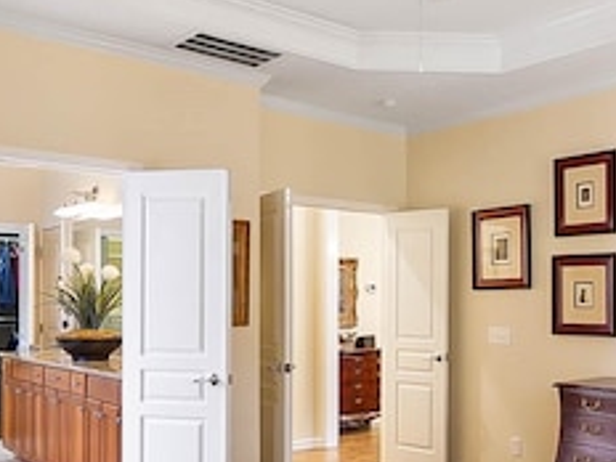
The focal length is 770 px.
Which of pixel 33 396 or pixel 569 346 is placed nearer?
pixel 569 346

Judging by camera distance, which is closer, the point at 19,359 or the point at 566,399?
the point at 566,399

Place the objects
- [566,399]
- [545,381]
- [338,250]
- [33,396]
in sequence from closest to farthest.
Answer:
1. [566,399]
2. [545,381]
3. [33,396]
4. [338,250]

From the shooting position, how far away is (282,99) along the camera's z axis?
5.40m

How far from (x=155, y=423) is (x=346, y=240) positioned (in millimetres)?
4461

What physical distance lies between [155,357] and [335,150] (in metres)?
2.05

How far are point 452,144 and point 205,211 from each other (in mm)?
2038

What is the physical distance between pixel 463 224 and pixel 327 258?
2.00 m

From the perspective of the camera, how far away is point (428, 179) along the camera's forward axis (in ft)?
19.0

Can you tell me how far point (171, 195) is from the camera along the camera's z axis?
447cm

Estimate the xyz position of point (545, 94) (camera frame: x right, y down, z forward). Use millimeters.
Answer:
(1521, -877, 4820)

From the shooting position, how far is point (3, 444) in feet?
24.2

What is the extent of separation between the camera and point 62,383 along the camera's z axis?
5939mm

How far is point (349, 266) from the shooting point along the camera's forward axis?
8.67 metres

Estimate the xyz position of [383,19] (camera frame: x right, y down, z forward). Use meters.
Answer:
(0.44, -1.12, 4.33)

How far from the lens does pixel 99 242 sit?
7.76m

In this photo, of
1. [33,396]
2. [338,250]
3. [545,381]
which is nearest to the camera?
[545,381]

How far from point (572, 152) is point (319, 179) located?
70.7 inches

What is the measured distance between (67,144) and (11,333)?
5.64 m

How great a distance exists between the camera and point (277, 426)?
484 cm

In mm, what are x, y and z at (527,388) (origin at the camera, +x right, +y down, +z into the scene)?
(1444, 1046, 4859)

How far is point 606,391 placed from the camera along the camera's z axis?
372 centimetres

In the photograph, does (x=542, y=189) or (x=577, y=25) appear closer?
(x=577, y=25)
